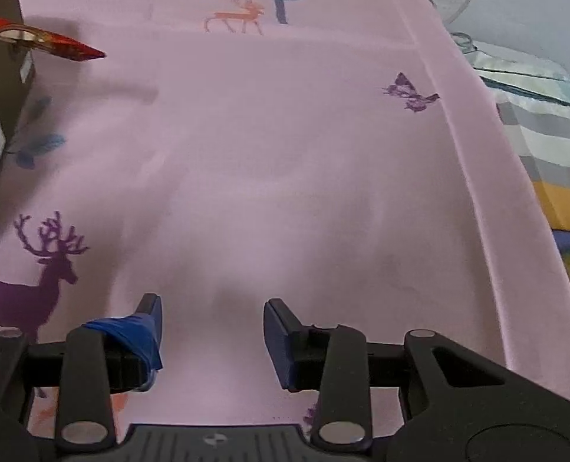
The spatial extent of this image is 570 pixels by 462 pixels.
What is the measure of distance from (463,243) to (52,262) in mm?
273

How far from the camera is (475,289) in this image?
0.279 meters

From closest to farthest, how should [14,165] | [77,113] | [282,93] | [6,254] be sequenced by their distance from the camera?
[6,254] < [14,165] < [77,113] < [282,93]

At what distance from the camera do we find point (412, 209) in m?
0.306

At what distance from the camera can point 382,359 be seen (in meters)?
0.091

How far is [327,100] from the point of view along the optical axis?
35.2 centimetres

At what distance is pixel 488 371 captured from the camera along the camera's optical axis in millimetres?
75

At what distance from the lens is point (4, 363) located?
68mm

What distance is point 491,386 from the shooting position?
0.068 meters

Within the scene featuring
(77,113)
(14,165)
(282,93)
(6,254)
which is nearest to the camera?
(6,254)

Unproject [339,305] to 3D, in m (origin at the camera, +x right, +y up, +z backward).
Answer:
(0.033, -0.044, -0.259)

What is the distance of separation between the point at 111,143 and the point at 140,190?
1.91 inches

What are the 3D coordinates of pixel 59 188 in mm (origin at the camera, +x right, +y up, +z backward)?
(-149, 27, -263)

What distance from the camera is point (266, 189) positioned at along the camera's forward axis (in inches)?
11.54

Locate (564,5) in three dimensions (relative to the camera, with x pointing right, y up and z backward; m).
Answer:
(0.591, 0.434, -0.673)

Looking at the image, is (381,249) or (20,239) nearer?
(20,239)

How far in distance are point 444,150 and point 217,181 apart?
0.189m

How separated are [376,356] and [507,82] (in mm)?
696

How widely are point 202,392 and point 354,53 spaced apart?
0.330m

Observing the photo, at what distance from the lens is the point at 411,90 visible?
0.378 m

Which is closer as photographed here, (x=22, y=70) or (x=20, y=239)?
(x=20, y=239)

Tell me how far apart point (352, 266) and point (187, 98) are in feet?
0.589

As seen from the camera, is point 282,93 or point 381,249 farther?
point 282,93
